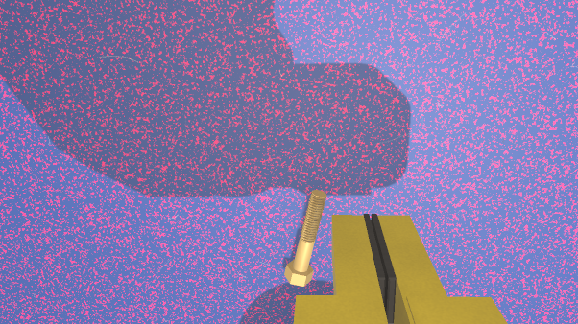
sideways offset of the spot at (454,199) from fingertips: Right 4.7 cm
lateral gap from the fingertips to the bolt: Left 2.5 cm
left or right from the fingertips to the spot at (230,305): Left
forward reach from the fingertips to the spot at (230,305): 4.2 cm
